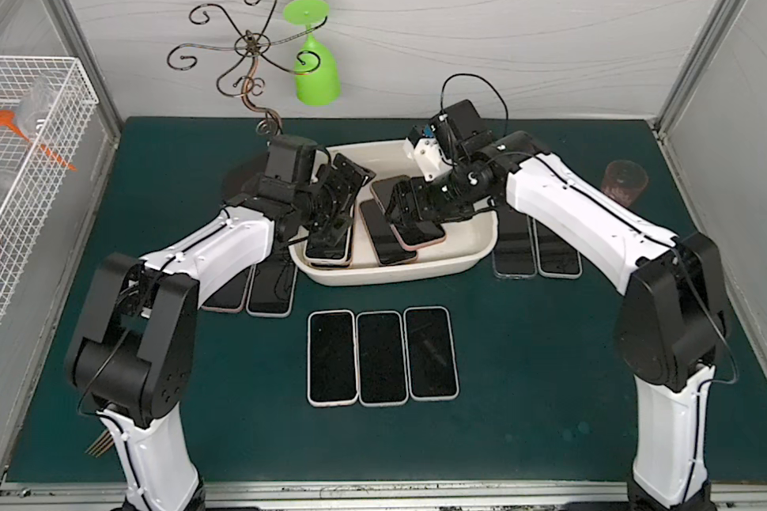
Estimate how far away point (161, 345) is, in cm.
49.3
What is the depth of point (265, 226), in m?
0.673
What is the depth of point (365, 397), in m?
0.858
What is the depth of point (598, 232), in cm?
56.5
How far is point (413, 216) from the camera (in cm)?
80.6
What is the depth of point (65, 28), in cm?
104.5
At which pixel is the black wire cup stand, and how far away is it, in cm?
(239, 78), 84.3 cm
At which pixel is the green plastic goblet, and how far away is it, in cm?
(317, 81), 101.5 cm
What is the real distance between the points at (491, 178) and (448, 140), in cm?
9.7
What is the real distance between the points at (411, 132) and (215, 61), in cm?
31.7
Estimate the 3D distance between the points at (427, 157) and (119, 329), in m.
0.484
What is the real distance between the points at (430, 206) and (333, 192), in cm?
14.6
